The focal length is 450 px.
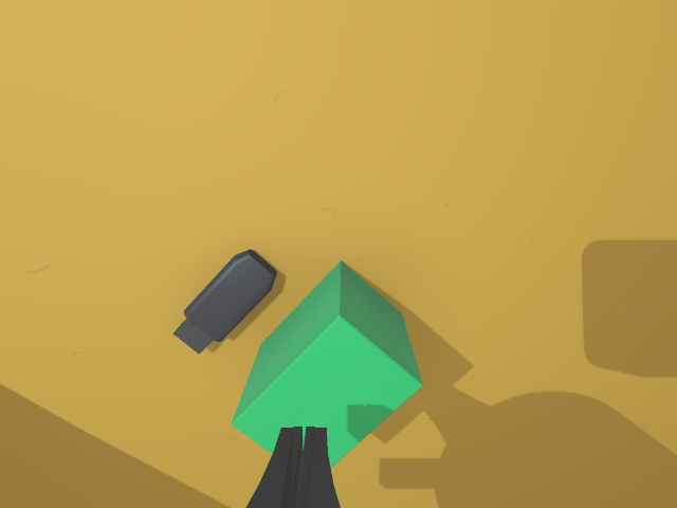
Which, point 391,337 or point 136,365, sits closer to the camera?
point 391,337

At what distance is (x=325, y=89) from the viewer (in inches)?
6.53

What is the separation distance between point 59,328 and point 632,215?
0.245 metres

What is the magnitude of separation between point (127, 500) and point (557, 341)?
0.724 feet

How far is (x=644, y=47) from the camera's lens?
0.526 ft

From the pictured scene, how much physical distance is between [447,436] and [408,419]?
0.021 meters

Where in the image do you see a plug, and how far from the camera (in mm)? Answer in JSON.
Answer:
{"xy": [226, 301], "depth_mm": 181}

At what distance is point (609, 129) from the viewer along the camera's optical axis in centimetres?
16.9

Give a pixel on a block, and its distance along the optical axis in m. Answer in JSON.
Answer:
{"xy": [330, 367], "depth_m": 0.138}

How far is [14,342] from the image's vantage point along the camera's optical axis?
19.8 cm

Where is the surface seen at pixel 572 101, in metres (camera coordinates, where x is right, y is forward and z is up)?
(0.087, 0.166, 0.057)

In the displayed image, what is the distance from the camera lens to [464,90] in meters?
0.165

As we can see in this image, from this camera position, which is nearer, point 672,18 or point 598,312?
point 672,18

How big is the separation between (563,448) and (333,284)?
14.2cm

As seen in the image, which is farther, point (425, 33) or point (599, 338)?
point (599, 338)

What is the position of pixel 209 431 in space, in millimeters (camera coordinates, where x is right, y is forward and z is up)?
(-61, 211, -84)

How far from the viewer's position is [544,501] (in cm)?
22.0

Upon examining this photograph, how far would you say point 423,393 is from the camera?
203mm

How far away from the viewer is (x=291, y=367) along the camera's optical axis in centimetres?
13.8
